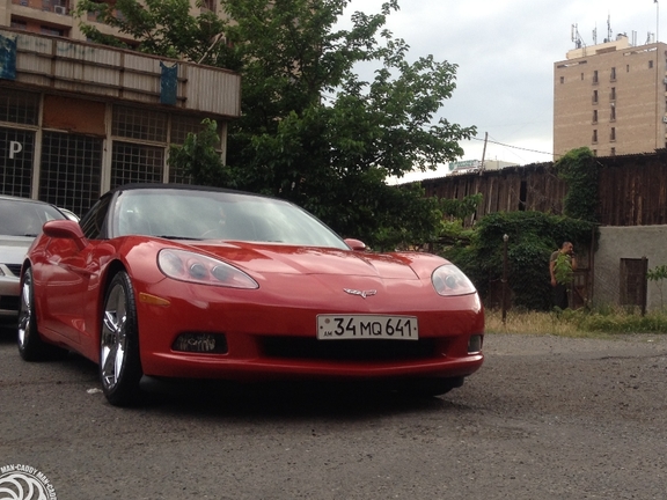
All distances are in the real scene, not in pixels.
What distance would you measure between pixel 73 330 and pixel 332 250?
1694 millimetres

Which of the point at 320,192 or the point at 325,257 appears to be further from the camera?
the point at 320,192

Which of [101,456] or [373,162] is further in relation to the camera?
[373,162]

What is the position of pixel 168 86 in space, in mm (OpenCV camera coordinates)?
(-3393, -3369, 17409)

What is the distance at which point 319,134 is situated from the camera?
607 inches

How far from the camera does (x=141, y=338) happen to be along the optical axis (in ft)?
13.5

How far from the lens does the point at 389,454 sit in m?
3.31

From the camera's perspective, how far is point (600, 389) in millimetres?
5370

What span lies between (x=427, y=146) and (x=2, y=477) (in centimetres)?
1492

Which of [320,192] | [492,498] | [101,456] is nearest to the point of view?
[492,498]

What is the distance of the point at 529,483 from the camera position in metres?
2.91

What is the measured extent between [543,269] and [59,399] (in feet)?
79.4

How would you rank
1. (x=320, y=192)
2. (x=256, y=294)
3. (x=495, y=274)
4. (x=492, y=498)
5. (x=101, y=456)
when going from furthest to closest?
(x=495, y=274), (x=320, y=192), (x=256, y=294), (x=101, y=456), (x=492, y=498)

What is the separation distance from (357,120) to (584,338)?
6642mm

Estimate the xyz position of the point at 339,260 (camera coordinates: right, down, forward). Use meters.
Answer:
(0.03, 0.06, 4.63)

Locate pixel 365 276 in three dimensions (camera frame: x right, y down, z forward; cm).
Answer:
(17, 14, 441)

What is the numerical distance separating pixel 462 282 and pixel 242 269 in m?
1.31

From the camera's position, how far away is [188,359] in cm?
399

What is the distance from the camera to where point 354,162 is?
16.5 m

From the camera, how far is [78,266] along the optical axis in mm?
5251

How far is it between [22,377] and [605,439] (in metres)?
3.60

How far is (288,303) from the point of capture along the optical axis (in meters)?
4.01

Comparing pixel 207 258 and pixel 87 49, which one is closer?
pixel 207 258
